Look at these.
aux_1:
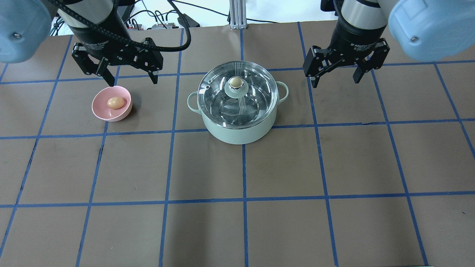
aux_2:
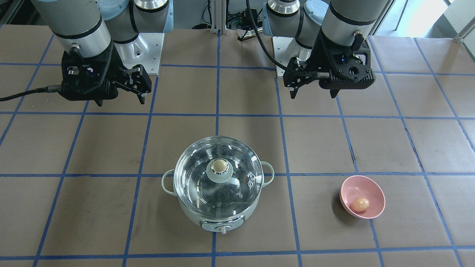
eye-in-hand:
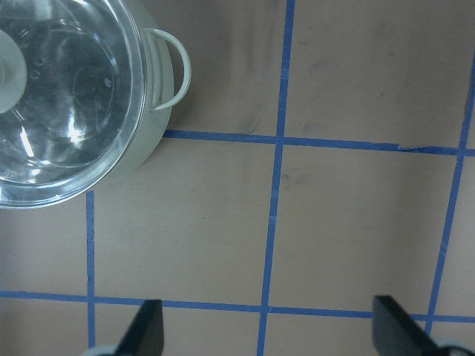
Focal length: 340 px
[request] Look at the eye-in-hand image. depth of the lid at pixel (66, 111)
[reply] About 0.390m from the camera.
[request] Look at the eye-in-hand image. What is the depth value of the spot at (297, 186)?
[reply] About 0.451m from the camera.
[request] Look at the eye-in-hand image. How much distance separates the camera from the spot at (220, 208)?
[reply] About 0.457m.
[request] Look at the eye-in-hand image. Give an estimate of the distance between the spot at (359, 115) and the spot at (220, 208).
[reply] Around 0.217m, point to point.
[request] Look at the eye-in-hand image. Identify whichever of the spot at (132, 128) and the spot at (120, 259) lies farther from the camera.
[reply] The spot at (120, 259), it's more distant.
